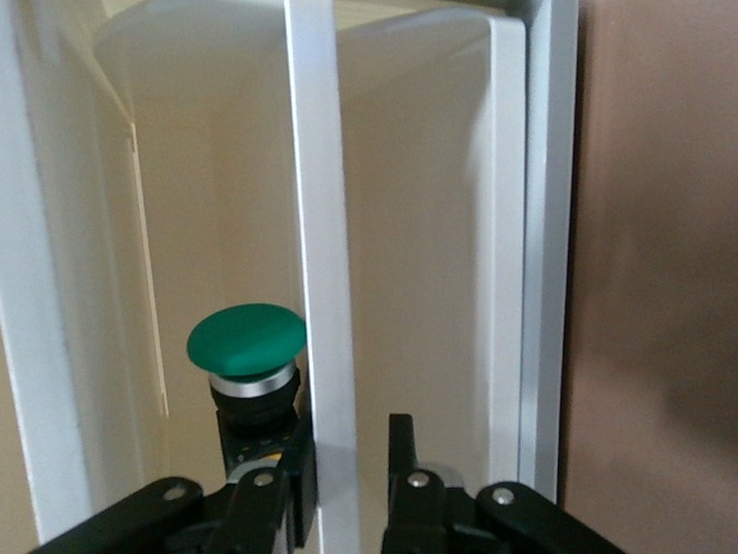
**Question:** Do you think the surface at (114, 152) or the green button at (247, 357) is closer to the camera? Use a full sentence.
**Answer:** Between the surface at (114, 152) and the green button at (247, 357), the one more in the foreground is the green button at (247, 357).

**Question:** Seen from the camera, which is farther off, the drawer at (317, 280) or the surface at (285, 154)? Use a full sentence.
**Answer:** From the camera's viewpoint, the farther of the drawer at (317, 280) and the surface at (285, 154) is the surface at (285, 154).

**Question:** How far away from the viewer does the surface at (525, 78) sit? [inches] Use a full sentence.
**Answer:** By my estimate, the surface at (525, 78) is 6.1 inches from the camera.

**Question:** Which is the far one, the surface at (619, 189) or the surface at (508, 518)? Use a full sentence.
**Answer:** Comparing the surface at (508, 518) and the surface at (619, 189), the more distant object is the surface at (619, 189).

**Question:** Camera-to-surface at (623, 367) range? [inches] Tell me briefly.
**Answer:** The surface at (623, 367) sits 5.9 inches from the camera.

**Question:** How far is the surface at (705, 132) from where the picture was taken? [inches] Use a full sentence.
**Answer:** The surface at (705, 132) lies at roughly 4.7 inches from the camera.

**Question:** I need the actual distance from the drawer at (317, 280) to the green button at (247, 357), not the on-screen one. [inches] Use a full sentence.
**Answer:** The real-world distance between the drawer at (317, 280) and the green button at (247, 357) is approximately 1.5 inches.

